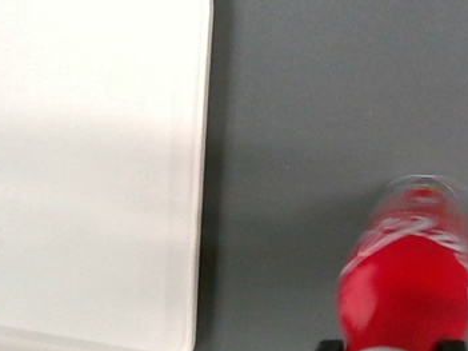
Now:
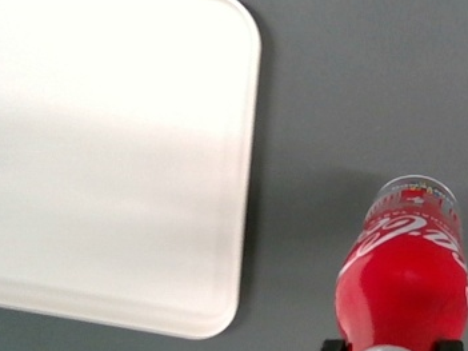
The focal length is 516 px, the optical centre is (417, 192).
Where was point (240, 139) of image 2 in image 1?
[192, 130]
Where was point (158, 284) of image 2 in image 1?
[95, 316]
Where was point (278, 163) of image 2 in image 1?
[241, 161]
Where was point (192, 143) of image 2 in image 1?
[131, 136]
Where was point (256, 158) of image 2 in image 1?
[214, 154]
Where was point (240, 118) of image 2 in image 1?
[191, 102]
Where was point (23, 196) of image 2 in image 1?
out of view
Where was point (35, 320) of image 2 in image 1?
out of view
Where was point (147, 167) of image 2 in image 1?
[76, 167]
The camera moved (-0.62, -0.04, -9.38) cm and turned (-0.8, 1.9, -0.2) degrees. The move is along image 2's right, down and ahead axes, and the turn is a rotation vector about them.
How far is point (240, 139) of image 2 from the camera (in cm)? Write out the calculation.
Same point in image 1: (192, 130)
Lens distortion: small
Corrected for the turn = (192, 130) rotated by (0.8, -1.9, 0.2) degrees = (171, 121)
Shift in x = 171 − 240 = -69 px
Pixels from centre = 171 − 417 = -246 px
Depth = (focal length × move right − pixels from centre × move ahead) ÷ shift = (516 × (-0.62) − (-246) × (-9.38)) ÷ (-69) = (-319.92 − 2307.48) ÷ (-69) = -2627.4 ÷ (-69) = 38.1 cm
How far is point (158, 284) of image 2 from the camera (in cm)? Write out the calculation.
Same point in image 1: (95, 316)
Lens distortion: small
Corrected for the turn = (95, 316) rotated by (0.8, -1.9, 0.2) degrees = (71, 310)
Shift in x = 71 − 158 = -87 px
Pixels from centre = 71 − 417 = -346 px
Depth = (focal length × move right − pixels from centre × move ahead) ÷ shift = (516 × (-0.62) − (-346) × (-9.38)) ÷ (-87) = (-319.92 − 3245.48) ÷ (-87) = -3565.4 ÷ (-87) = 41.0 cm
